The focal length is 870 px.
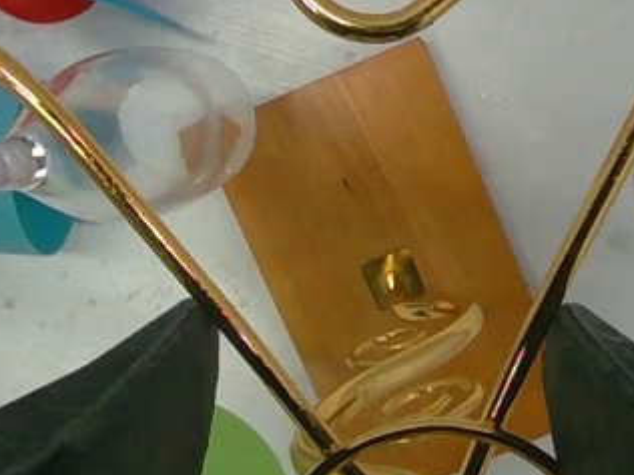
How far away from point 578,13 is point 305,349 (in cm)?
22.2

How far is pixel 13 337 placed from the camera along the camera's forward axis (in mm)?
480

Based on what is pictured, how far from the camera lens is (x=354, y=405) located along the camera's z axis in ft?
1.480

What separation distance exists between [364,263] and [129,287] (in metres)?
0.127

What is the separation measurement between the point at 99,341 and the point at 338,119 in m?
0.176

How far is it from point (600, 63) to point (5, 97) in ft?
0.943

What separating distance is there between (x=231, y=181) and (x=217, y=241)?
38 mm

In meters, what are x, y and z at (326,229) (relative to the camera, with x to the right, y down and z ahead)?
(0.005, -0.004, 0.439)

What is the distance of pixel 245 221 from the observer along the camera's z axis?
17.41 inches

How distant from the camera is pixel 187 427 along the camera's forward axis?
5.08 inches

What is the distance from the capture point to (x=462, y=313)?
0.440 meters

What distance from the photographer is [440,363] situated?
0.446 metres

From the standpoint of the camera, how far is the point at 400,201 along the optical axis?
434 millimetres

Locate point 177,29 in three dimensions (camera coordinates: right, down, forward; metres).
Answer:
(-0.070, -0.107, 0.449)

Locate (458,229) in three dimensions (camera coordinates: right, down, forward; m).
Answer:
(0.071, -0.004, 0.433)

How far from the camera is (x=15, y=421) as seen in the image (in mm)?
94

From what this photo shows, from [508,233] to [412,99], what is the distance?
0.292ft

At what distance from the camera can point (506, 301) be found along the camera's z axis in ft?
1.439
